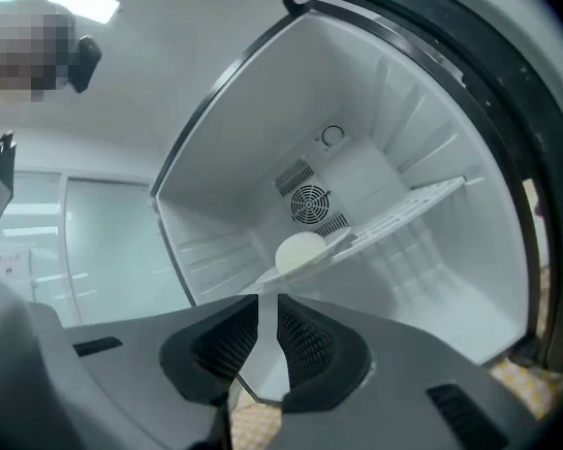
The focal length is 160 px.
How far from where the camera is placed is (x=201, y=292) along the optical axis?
22.5 centimetres

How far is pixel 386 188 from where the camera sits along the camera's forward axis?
0.859 feet

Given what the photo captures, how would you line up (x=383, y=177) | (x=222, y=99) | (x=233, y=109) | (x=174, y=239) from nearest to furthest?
(x=222, y=99)
(x=233, y=109)
(x=174, y=239)
(x=383, y=177)

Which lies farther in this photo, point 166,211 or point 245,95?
point 166,211

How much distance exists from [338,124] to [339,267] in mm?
297

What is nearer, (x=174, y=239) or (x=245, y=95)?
(x=245, y=95)

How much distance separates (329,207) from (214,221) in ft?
0.81

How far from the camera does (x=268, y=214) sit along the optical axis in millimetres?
376

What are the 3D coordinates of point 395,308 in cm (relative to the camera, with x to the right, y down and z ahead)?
(21.1, 15.2, 24.1)

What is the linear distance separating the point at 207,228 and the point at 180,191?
93 millimetres

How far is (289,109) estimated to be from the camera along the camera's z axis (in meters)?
0.23

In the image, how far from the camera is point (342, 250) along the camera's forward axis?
0.16 metres

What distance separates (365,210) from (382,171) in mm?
79

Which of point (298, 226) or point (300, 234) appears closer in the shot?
point (300, 234)

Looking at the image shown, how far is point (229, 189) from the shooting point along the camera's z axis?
1.156 ft

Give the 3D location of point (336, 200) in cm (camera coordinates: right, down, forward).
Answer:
(11.0, -4.8, 30.6)

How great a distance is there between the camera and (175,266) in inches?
8.91

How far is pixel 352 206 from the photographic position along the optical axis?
29.4 centimetres

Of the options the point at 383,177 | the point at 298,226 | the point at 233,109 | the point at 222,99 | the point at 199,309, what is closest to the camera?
the point at 199,309

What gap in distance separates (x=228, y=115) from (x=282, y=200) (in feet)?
0.70

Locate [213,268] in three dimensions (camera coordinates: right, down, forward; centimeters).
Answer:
(-12.4, 8.2, 26.5)

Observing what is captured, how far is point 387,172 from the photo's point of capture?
257 mm

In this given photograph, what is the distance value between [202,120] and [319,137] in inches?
9.12
